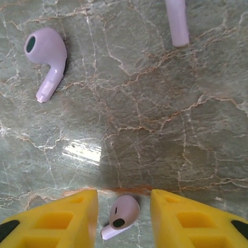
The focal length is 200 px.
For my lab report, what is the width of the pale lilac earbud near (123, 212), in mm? about 11mm
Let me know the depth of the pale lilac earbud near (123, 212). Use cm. about 8.8cm
